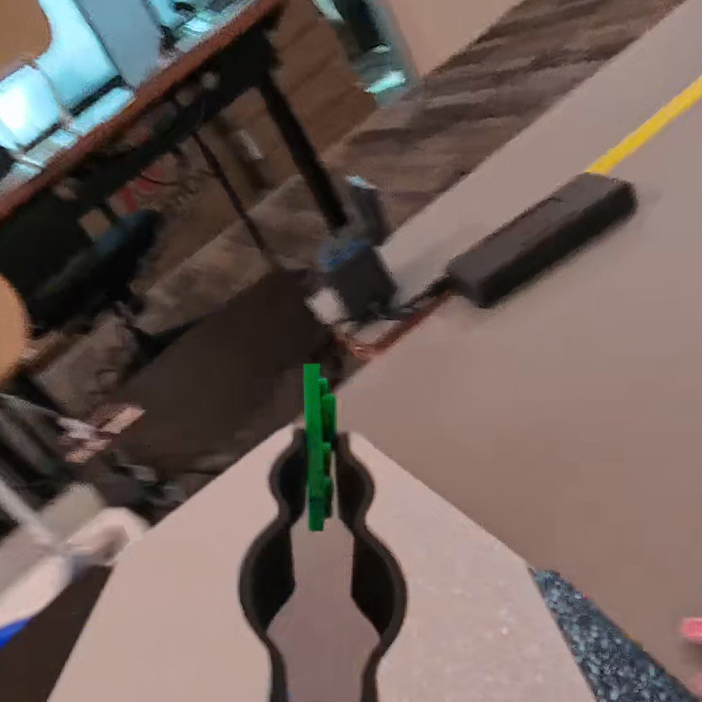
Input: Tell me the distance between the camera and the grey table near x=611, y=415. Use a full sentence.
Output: Along the camera's viewing axis, the grey table near x=611, y=415 is 36.6cm out.
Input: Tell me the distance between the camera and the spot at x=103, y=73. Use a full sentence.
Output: Along the camera's viewing axis, the spot at x=103, y=73 is 371.2cm out.
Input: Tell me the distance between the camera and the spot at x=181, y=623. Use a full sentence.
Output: Along the camera's viewing axis, the spot at x=181, y=623 is 8.0cm out.
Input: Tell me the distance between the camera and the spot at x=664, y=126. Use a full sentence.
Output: Along the camera's viewing axis, the spot at x=664, y=126 is 61.5cm out.
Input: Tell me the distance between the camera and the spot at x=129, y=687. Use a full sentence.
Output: Along the camera's viewing axis, the spot at x=129, y=687 is 7.0cm out.
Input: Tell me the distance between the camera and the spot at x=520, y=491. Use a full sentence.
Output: Along the camera's viewing axis, the spot at x=520, y=491 is 35.1cm out.
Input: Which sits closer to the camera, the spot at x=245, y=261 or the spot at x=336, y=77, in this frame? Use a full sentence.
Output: Of the spot at x=245, y=261 and the spot at x=336, y=77, the camera is closer to the spot at x=245, y=261.
